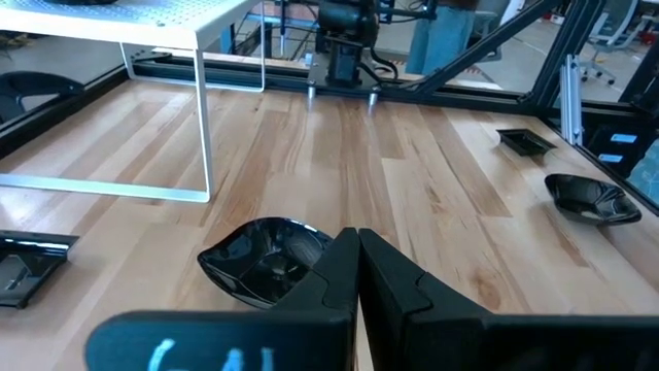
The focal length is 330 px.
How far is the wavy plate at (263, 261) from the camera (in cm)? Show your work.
Real size ≈ 7.4 cm
Edge pixels: (226, 291), (295, 222)
Size in pixels = √((295 - 226)² + (291 - 222)²) = 98 px
Distance = focal length × real size / size in pixels = 330 × 7.4 / 98 = 24.9 cm
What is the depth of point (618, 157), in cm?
64.3
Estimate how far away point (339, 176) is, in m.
0.39
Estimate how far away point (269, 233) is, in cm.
26.7
